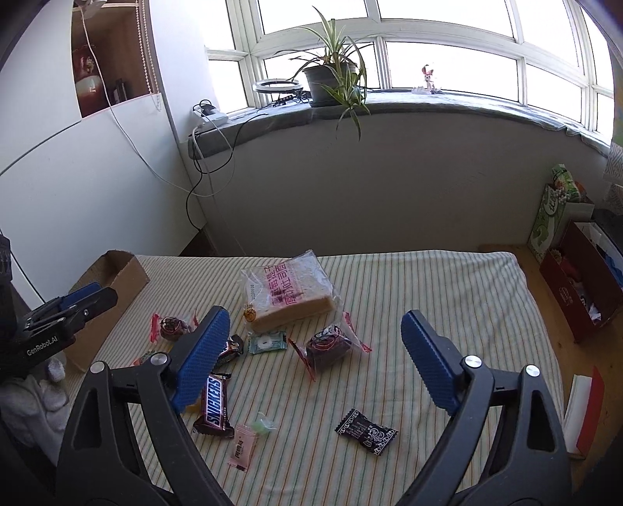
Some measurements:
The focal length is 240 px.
distance camera the black candy packet near (366, 430)
Use inches. Number only.
=> 6.3
So how far is the spot at (382, 55) from the black candy packet near (366, 430) in inches? Number only.
=> 56.6
Compared with the spot at (111, 294), is the spot at (486, 352) closer to the camera? Yes or no?
=> no
Quick one: the spot at (387, 351) nearer the lens than the spot at (266, 206)? Yes or no?
=> yes
What's farther from the viewpoint: the spot at (319, 419) or the spot at (456, 341)?
=> spot at (456, 341)
Tell me the distance from the camera to the dark red wrapped cake near (327, 346). Use inches. Number only.
=> 8.7
